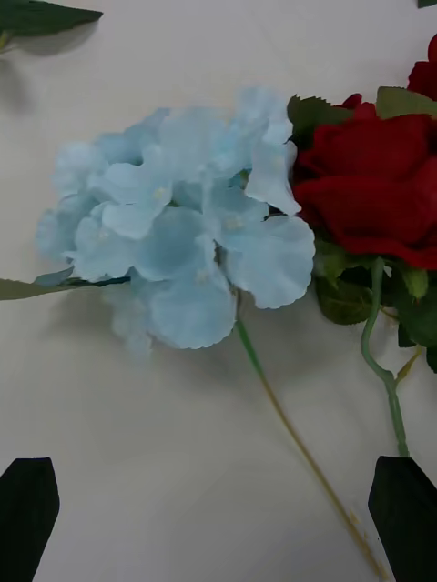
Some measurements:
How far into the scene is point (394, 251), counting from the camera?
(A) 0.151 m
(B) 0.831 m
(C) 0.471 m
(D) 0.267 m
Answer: A
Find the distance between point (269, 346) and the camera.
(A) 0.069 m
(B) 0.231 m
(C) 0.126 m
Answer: B
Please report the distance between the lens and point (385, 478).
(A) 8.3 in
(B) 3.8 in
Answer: B
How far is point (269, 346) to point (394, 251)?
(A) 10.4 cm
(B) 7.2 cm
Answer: A
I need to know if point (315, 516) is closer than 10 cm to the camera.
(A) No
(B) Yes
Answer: A
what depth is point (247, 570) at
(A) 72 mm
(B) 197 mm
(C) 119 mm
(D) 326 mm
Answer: B
